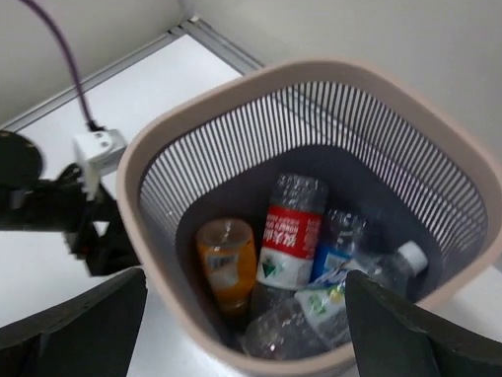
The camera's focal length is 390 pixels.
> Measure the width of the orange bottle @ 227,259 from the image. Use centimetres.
6.0cm
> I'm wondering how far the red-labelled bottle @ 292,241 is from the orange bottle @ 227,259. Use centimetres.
7.3cm
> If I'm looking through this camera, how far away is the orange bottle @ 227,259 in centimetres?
41.5cm
